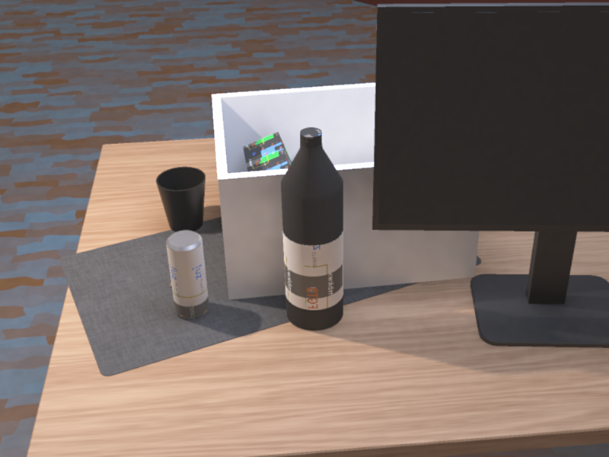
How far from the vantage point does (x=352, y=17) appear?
15.789 ft

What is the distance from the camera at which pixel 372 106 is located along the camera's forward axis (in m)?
1.534

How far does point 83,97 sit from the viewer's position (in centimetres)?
398.4

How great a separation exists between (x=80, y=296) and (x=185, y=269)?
0.221 meters

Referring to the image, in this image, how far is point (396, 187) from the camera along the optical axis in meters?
1.217

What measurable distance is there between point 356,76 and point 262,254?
2.902m

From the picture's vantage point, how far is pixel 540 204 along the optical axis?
1220mm

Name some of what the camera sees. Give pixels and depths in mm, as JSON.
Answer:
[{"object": "bottle", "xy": [313, 236], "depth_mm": 1208}]

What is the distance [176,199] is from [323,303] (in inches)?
14.28

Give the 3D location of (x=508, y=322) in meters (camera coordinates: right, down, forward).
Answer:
(0.305, 0.141, 1.292)

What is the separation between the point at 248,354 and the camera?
1261 millimetres

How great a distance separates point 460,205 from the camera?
1.227 m

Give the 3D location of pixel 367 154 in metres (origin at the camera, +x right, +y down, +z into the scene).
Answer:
(0.116, -0.135, 1.587)

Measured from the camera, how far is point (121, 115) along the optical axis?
150.24 inches

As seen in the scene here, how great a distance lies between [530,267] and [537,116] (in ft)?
0.882

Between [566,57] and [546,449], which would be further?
[546,449]

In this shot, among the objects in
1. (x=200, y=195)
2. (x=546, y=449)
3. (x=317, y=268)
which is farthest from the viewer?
(x=546, y=449)

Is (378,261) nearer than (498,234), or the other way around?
(378,261)
